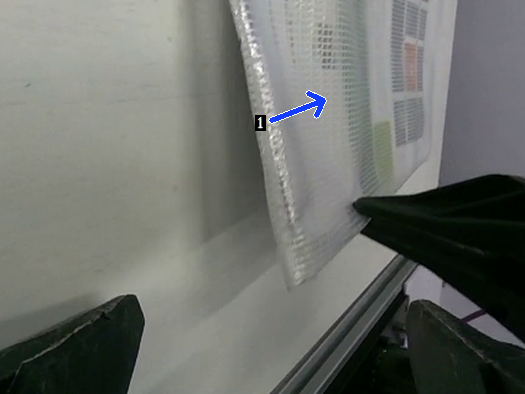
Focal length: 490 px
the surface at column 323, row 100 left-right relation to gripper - right
